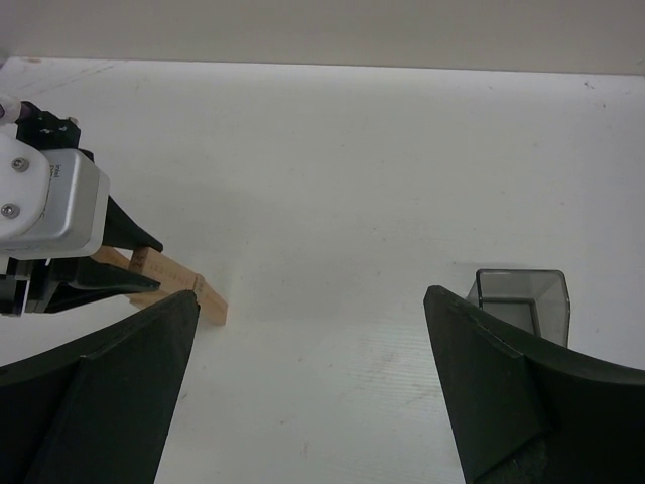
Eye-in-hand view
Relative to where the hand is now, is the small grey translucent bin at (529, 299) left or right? Right
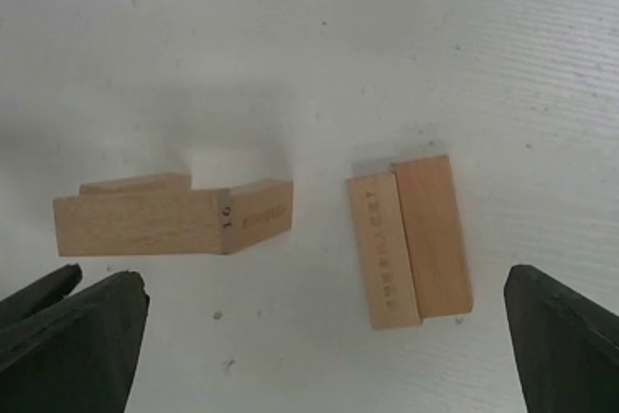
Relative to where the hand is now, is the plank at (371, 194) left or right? Right
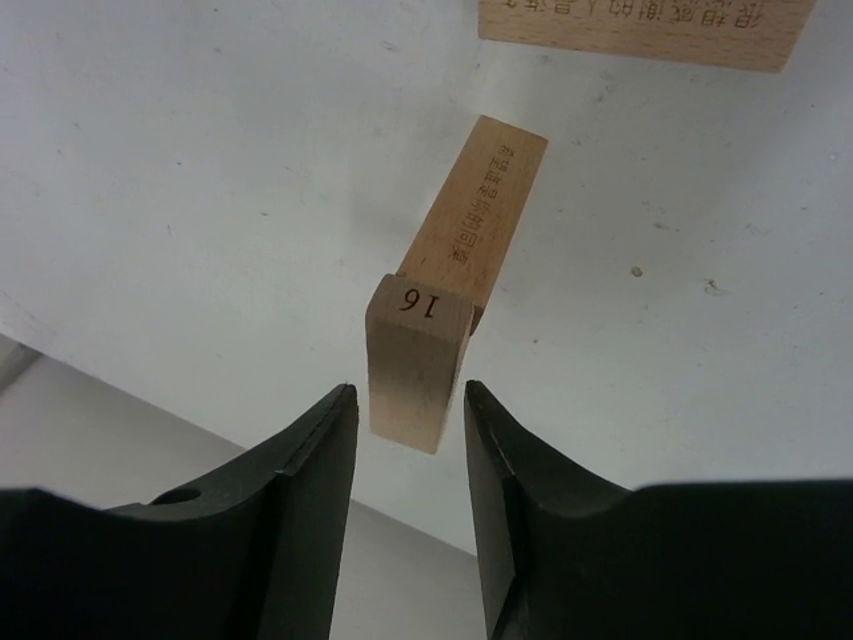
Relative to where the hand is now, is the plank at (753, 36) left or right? Right
